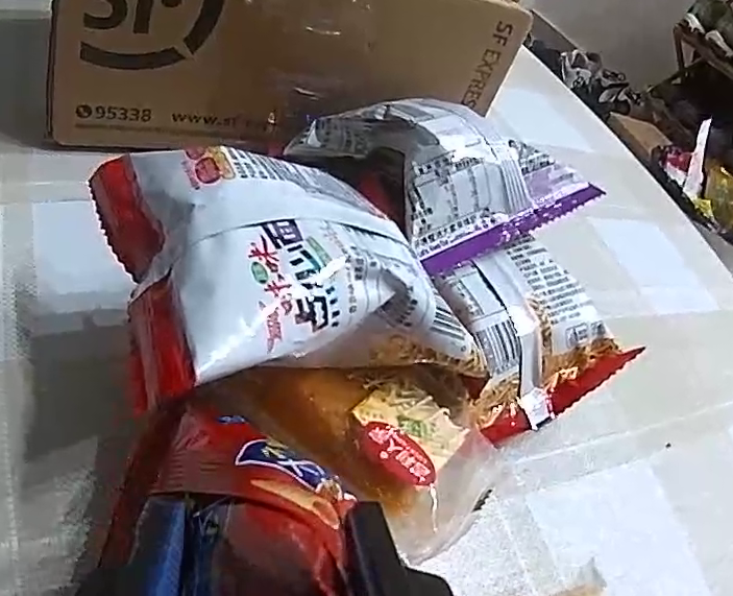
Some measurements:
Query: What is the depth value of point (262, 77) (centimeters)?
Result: Roughly 28.6 centimeters.
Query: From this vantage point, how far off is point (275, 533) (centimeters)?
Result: Roughly 10.6 centimeters.
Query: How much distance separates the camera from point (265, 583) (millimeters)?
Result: Roughly 102 millimeters.
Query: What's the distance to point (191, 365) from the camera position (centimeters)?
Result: Roughly 13.5 centimeters.
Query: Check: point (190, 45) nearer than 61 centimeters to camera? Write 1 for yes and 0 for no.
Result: 1
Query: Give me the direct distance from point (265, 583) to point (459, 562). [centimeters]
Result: Roughly 11.8 centimeters.
